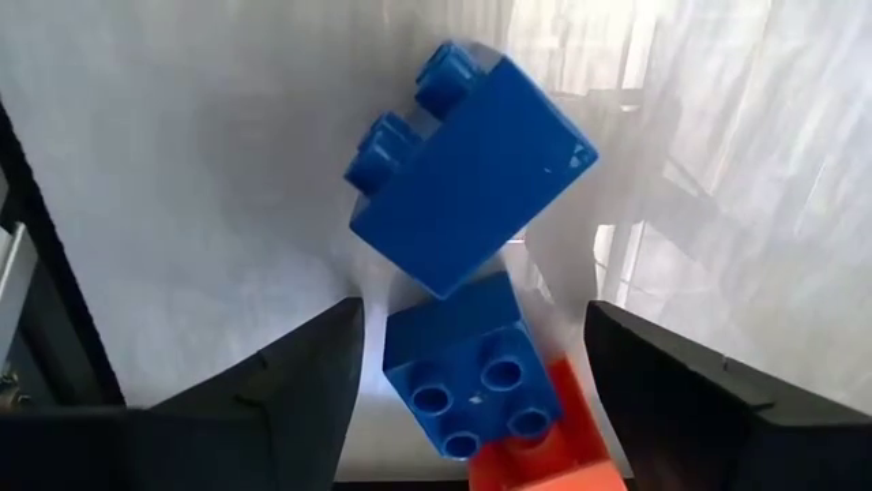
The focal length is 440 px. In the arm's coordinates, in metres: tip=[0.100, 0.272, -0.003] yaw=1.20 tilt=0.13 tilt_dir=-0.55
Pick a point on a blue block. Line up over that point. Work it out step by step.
Blue block: pixel (465, 370)
Where the gripper would land: (477, 319)
Offset right in the picture: about -0.004 m
Offset up in the picture: about 0.005 m (measured in the arm's xy plane; from this camera angle, the point appears below the landing spot)
Picture right, in the arm's axes = (cos(yaw), sin(yaw)) = (cos(1.20), sin(1.20)) = (0.362, 0.932)
Picture up, in the arm's axes = (-sin(yaw), cos(yaw)) = (-0.932, 0.362)
Move = offset right * picture right + offset up * picture up = -0.004 * (0.362, 0.932) + 0.005 * (-0.932, 0.362) = (-0.006, -0.002) m
Goal = tip + move = (0.100, 0.272) + (-0.006, -0.002) = (0.094, 0.270) m
Length of the move = sqrt((-0.006)^2 + (-0.002)^2) = 0.006 m
Lined up before the move (within 0.02 m)? 0.006 < 0.02, so yes
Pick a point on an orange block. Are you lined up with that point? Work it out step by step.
Orange block: pixel (562, 463)
Where the gripper would land: (477, 319)
Offset right in the picture: about 0.017 m
Offset up in the picture: about -0.016 m
Picture right, in the arm's axes = (cos(yaw), sin(yaw)) = (cos(1.20), sin(1.20)) = (0.362, 0.932)
Picture up, in the arm's axes = (-sin(yaw), cos(yaw)) = (-0.932, 0.362)
Move = offset right * picture right + offset up * picture up = 0.017 * (0.362, 0.932) + (-0.016) * (-0.932, 0.362) = (0.021, 0.010) m
Goal = tip + move = (0.100, 0.272) + (0.021, 0.010) = (0.121, 0.282) m
Length of the move = sqrt(0.021^2 + 0.010^2) = 0.023 m
Lined up (within 0.02 m)? 0.023 >= 0.02, so no
